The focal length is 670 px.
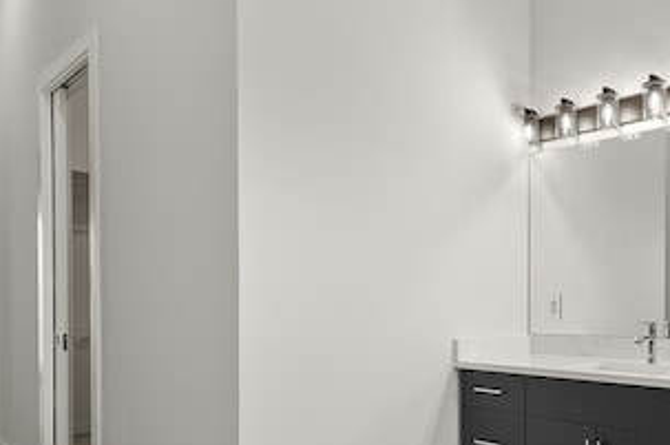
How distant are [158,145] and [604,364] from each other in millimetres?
1957

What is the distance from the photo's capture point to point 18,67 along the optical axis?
4637mm

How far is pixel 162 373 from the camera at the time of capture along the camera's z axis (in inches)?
105

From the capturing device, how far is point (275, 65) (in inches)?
94.6

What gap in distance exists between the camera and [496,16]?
3154 mm

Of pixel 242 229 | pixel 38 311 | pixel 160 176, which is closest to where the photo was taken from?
pixel 242 229

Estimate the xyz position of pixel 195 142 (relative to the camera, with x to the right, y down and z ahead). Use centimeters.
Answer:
(-46, -26, 254)

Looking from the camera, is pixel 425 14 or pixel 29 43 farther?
pixel 29 43

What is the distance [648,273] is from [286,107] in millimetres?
1610

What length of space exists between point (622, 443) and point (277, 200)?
4.77 ft

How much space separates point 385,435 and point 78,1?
2585mm

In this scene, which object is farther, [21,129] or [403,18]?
[21,129]

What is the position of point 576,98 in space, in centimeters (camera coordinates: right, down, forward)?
(113, -58, 306)

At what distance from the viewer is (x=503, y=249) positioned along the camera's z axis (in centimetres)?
303

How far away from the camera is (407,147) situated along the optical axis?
108 inches

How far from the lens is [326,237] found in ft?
8.03

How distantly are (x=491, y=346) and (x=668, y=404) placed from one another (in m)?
0.98

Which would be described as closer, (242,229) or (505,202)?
(242,229)

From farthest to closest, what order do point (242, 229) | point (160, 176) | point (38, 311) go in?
1. point (38, 311)
2. point (160, 176)
3. point (242, 229)

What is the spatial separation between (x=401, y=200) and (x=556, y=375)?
0.92m

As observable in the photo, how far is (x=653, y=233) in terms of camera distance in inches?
106

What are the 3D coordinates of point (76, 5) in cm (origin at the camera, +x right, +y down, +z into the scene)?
(-119, -101, 373)

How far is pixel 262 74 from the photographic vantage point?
2368mm
